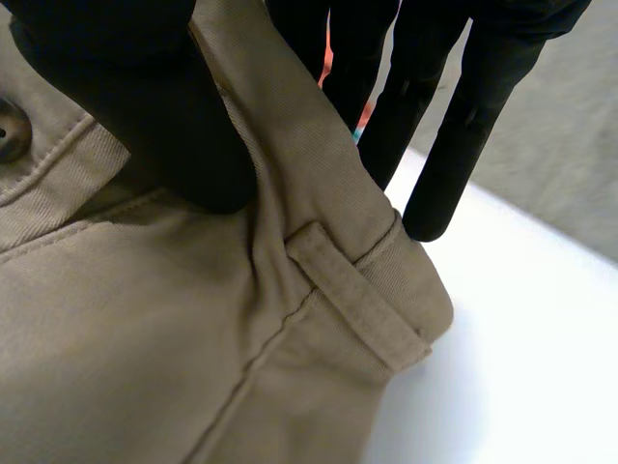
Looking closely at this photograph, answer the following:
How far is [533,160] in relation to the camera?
1.555 ft

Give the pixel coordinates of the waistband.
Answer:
[319,185]

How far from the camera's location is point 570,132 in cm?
44.3

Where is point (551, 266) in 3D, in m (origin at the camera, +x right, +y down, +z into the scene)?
(0.196, 0.030, 0.301)

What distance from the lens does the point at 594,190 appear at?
425 millimetres

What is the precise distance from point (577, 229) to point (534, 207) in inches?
2.11

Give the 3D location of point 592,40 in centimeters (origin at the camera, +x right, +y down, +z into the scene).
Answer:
(32.4, -21.3, 42.6)

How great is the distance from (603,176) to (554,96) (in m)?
0.112

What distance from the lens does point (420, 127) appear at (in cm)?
59.4

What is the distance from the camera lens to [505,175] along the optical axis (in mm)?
500

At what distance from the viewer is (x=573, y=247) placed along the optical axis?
39.9cm

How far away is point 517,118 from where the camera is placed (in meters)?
0.487

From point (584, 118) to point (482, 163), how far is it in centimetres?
12.4

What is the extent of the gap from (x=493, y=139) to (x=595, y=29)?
15.3 cm

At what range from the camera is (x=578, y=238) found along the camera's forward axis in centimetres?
43.7
